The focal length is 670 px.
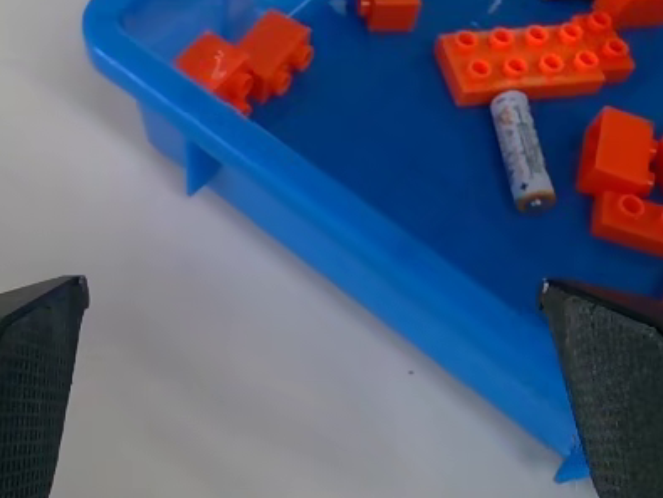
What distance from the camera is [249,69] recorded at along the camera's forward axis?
0.236 metres

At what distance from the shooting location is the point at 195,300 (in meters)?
0.210

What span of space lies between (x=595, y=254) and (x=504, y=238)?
0.032 m

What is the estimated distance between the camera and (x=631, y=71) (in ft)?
0.898

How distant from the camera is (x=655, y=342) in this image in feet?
0.253

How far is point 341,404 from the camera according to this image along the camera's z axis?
8.00 inches

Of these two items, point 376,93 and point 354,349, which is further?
point 376,93

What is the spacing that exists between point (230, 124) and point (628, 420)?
0.125 meters

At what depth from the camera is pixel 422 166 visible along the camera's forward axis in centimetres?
24.5

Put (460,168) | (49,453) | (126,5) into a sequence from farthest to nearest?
(460,168), (126,5), (49,453)

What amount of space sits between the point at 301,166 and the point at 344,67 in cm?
10.1

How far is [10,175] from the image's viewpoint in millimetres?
216

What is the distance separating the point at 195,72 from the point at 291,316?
0.283 ft

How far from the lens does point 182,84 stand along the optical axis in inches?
7.10

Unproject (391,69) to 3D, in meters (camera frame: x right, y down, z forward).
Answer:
(0.023, -0.070, 0.263)

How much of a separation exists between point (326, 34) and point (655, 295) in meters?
0.154

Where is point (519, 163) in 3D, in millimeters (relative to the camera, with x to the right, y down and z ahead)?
(65, -30, 238)

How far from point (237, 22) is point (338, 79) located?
0.044 meters

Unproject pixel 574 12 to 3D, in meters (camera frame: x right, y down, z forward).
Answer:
(0.103, -0.102, 0.294)

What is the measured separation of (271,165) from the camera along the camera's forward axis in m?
0.172

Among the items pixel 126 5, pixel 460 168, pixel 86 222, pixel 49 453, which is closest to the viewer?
pixel 49 453

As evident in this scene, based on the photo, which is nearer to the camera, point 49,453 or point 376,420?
point 49,453
